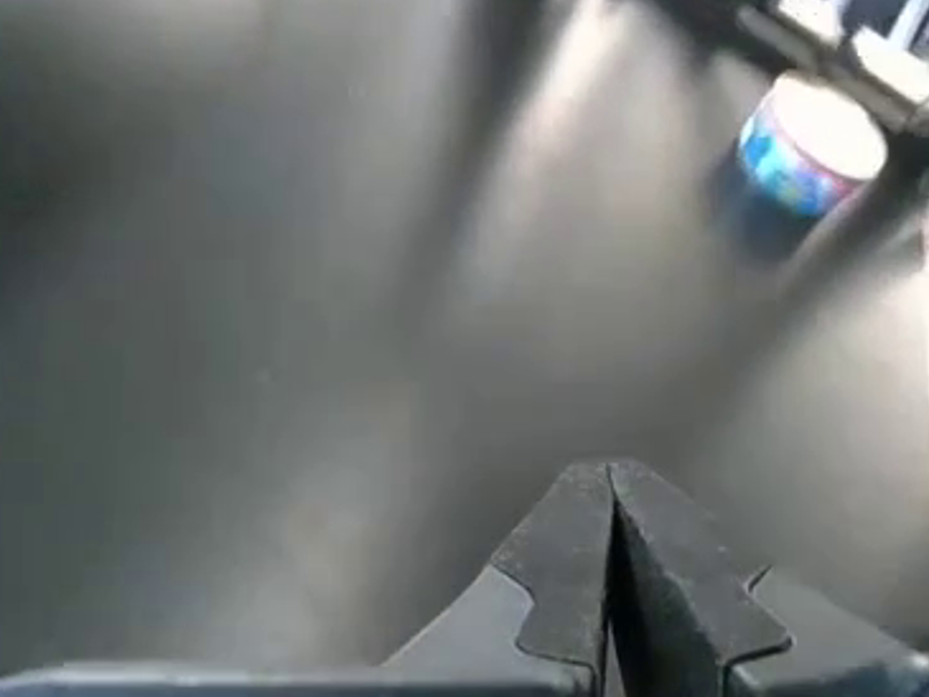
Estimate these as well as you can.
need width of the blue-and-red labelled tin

Around 7.9 cm

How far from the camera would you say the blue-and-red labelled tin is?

Around 49.7 cm

